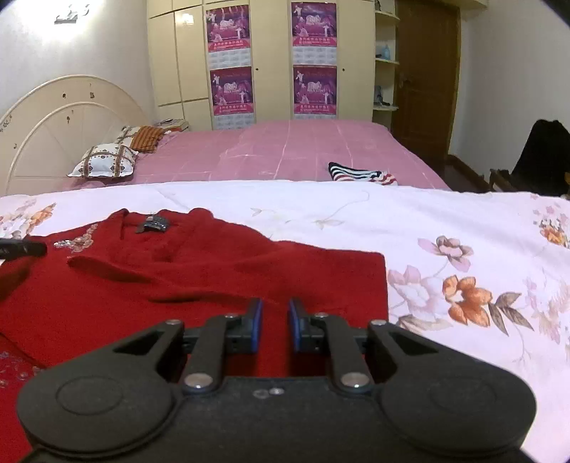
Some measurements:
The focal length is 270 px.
What is the distance between the camera and the sweater located at (177, 285)? Use metres. Return JSON.
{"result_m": 0.19}

What's the camera's distance to pixel (451, 98)? Use metres. Return JSON.
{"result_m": 2.24}

Is it pixel (343, 66) or the floral sheet located at (445, 221) that's closer to the camera? Return JSON.
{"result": "floral sheet located at (445, 221)"}

am i right that pixel (236, 149) is further from camera than pixel (240, 168)
Return JSON.
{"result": true}

Seen from the camera, which is farther off, pixel (268, 72) or pixel (379, 150)? Return JSON.
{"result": "pixel (268, 72)"}

